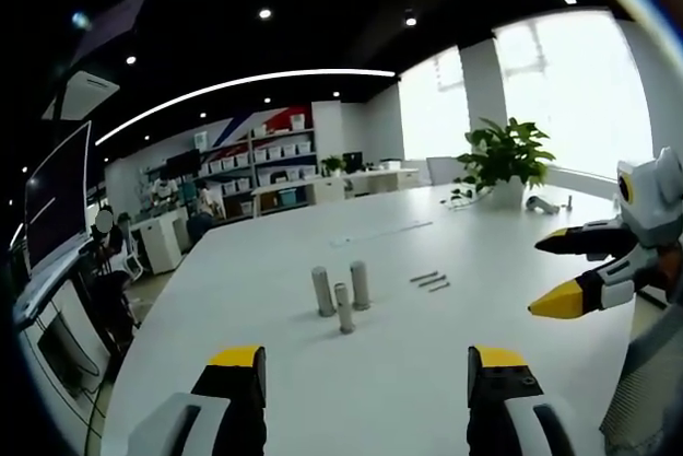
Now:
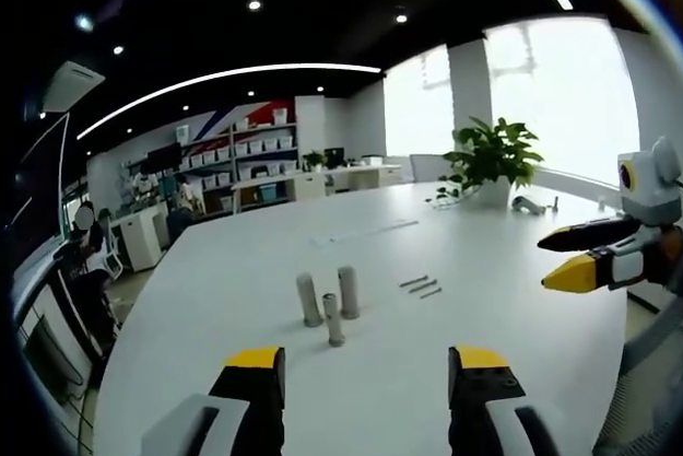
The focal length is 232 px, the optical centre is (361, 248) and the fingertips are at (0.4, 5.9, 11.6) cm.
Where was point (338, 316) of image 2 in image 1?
[349, 307]
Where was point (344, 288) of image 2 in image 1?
[356, 281]
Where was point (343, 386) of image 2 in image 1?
[351, 369]
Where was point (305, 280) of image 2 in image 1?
[319, 273]
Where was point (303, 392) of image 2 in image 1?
[314, 379]
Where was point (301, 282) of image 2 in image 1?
[315, 275]
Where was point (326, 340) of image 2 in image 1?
[337, 328]
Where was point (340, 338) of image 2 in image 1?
[351, 327]
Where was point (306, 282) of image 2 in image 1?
[320, 275]
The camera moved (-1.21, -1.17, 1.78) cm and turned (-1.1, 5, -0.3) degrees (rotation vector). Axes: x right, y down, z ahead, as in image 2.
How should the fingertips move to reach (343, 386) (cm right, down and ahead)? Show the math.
Same point in image 1: (351, 369)
Lens distortion: too large to triangulate
Estimated depth: about 18.6 cm
Right of the camera: about -1.6 cm
Down from the camera: about 12.7 cm
From the fingertips = (right, down, depth) - fingertips = (-1.6, 12.7, 18.6) - (0.4, 5.9, 11.6) = (-2.0, 6.8, 7.0) cm
Would closing now pinch that exact spot? no
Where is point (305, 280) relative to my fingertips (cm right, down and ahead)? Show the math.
Same point in image 1: (319, 273)
Lens distortion: too large to triangulate
Estimated depth: about 24.9 cm
Right of the camera: about -6.2 cm
Down from the camera: about 3.5 cm
From the fingertips = (right, down, depth) - fingertips = (-6.2, 3.5, 24.9) - (0.4, 5.9, 11.6) = (-6.6, -2.4, 13.3) cm
Would closing now pinch that exact spot? no
